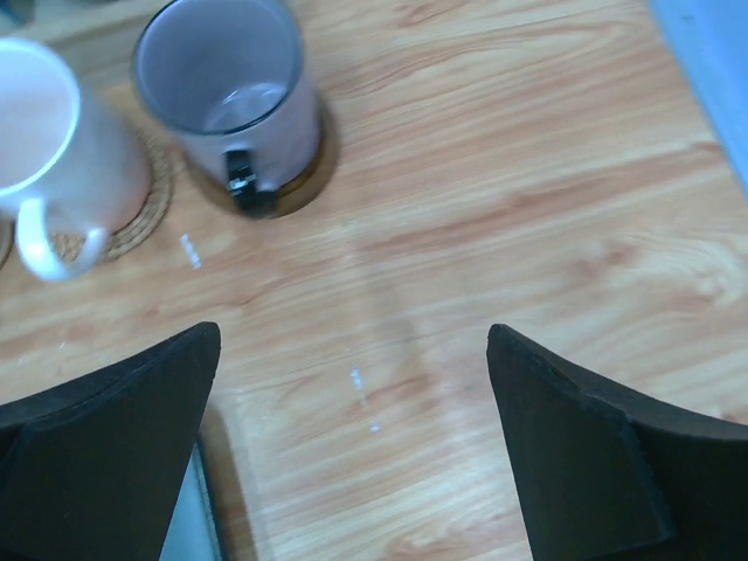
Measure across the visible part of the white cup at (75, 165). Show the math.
True size ≈ 10.2 cm
Edge pixels: (75, 78), (75, 275)
Size in pixels = 275 − 78 = 197 px
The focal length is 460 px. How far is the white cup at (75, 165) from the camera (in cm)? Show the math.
Depth = focal length × true size ÷ size in pixels = 460 × 10.2 ÷ 197 = 23.8 cm
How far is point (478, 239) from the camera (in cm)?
30.9
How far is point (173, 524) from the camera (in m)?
0.274
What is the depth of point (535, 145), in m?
0.322
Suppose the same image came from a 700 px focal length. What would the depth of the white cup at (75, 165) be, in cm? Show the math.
Depth = focal length × true size ÷ size in pixels = 700 × 10.2 ÷ 197 = 36.2 cm
